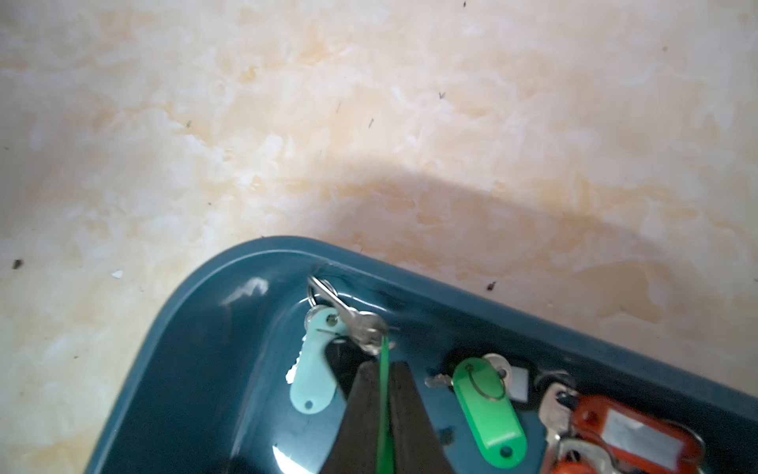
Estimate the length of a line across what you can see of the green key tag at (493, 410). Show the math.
True size ≈ 2.1 cm
Endpoints: (468, 422), (511, 403)
Size in the image = √((511 − 468)² + (422 − 403)²) = 47 px
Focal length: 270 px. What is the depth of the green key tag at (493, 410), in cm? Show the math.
Distance from the camera = focal length × true size / size in the image = 270 × 2.1 / 47 = 12.1 cm
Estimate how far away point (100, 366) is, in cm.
16.0
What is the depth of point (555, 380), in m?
0.129
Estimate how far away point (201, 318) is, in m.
0.107
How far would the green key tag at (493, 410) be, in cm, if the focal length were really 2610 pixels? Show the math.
Distance from the camera = focal length × true size / size in the image = 2610 × 2.1 / 47 = 116.6 cm
